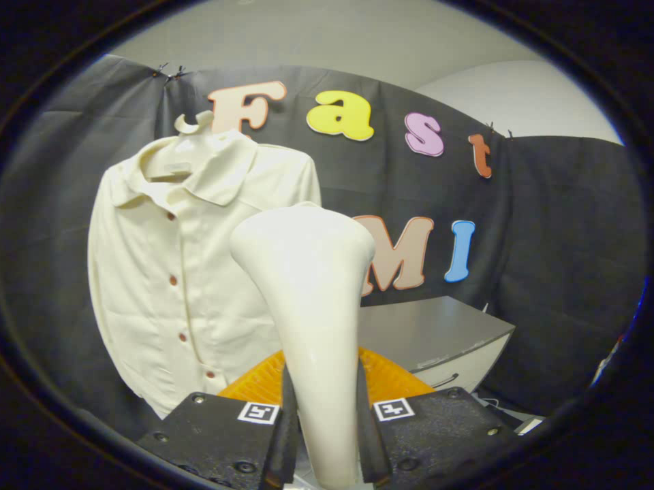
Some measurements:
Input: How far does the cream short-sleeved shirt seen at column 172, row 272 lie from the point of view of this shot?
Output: 26.0 centimeters
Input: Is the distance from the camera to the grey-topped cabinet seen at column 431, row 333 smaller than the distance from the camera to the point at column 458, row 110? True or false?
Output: True
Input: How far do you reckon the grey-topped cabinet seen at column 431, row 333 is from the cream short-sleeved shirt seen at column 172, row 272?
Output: 54.3 centimeters
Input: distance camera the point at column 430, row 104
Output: 72.3 centimeters
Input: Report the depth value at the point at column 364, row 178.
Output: 70.0 centimeters
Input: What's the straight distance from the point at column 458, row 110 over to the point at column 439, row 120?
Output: 22.2 centimeters
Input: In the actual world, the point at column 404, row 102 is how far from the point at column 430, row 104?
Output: 16.0 centimeters
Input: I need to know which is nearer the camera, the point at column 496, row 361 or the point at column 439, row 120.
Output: The point at column 496, row 361
